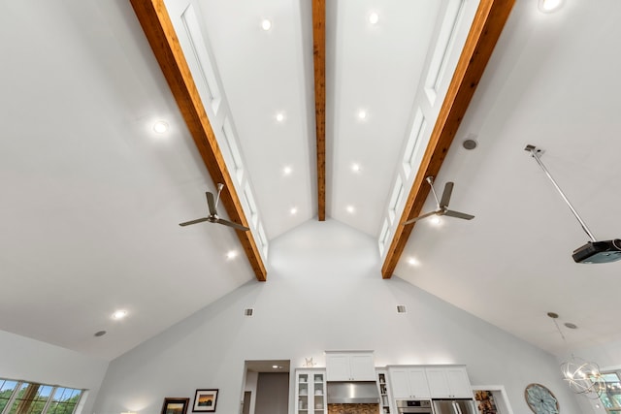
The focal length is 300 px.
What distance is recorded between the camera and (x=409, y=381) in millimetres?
5973

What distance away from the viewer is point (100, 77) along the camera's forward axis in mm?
2826

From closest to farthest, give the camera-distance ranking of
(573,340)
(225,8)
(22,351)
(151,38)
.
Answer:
(151,38) → (225,8) → (22,351) → (573,340)

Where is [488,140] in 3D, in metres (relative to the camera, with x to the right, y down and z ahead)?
(2.16, -0.81, 3.60)

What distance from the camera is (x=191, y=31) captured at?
11.2 feet

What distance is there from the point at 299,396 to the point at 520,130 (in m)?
6.04

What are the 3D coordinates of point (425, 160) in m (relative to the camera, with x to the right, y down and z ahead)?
(1.63, -0.66, 4.20)

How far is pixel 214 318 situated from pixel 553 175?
7.05 metres

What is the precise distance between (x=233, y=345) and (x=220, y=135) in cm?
489

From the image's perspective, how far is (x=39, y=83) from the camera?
257 cm

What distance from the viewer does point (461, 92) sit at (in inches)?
125

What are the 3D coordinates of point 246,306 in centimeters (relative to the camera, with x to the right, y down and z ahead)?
(-158, 248, 736)

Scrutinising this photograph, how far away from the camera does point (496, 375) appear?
6301 mm

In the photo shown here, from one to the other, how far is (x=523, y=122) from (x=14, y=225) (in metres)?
5.71

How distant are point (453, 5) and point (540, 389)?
740cm

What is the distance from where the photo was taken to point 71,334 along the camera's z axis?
5.42 meters

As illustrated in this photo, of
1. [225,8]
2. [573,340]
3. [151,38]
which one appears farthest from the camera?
[573,340]

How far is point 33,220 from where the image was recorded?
338 centimetres

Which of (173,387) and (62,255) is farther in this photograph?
(173,387)

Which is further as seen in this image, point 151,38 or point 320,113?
point 320,113

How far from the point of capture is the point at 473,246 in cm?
516

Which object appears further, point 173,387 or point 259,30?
point 173,387

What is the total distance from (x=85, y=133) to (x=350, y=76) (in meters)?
3.73
